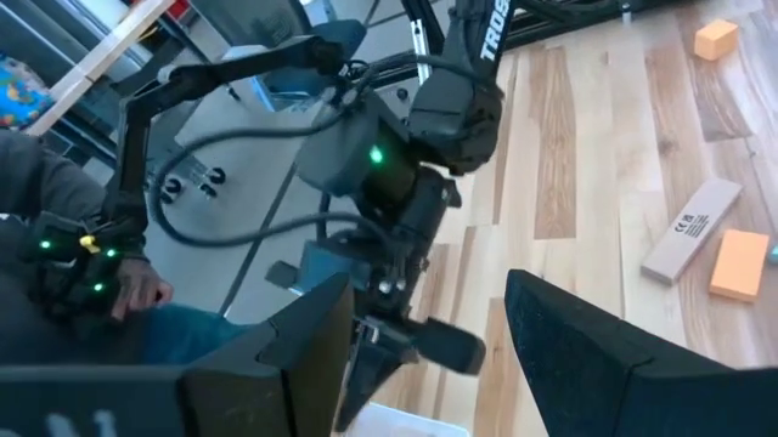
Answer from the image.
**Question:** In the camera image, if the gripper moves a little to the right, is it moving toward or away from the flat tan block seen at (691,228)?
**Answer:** Toward.

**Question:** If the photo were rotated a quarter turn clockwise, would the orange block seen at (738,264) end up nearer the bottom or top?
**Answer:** Bottom.

